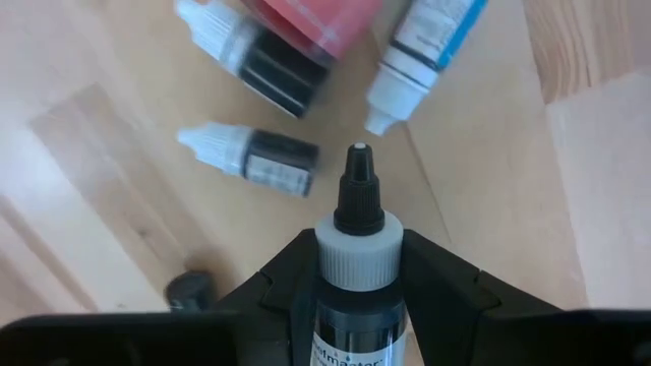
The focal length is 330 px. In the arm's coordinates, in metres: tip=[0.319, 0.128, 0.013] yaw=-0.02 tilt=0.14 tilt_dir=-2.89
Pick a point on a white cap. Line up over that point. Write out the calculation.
White cap: at (353, 254)
Going straight down, the gripper lands at: (358, 241)
Gap right in the picture: about -0.001 m
Gap up in the picture: about 0.007 m (measured parallel to the ground, though from here the point appears below the landing spot)
Picture right, in the arm's axes = (cos(yaw), sin(yaw)) = (cos(-0.02), sin(-0.02)) = (1.000, -0.020)
Picture up, in the arm's axes = (-sin(yaw), cos(yaw)) = (0.020, 1.000)
Move = gap right * picture right + gap up * picture up = -0.001 * (1.000, -0.020) + 0.007 * (0.020, 1.000) = (-0.001, 0.007) m
Goal = tip + move = (0.319, 0.128) + (-0.001, 0.007) = (0.318, 0.135) m
Length of the move = sqrt((-0.001)^2 + 0.007^2) = 0.007 m
Lined up before the move (within 0.02 m)? 0.007 < 0.02, so yes
